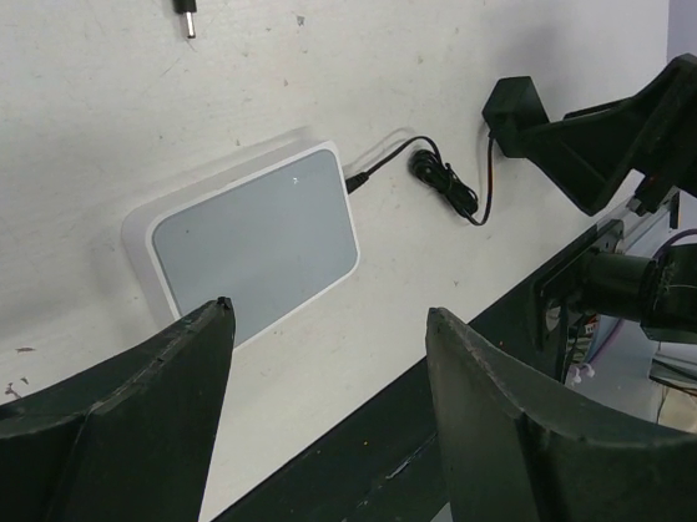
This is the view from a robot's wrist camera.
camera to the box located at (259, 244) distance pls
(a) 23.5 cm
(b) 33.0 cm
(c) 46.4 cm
(a)

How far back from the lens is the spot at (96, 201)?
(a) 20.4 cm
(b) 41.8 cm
(a)

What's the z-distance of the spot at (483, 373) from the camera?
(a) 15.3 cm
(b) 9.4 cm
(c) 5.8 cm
(b)

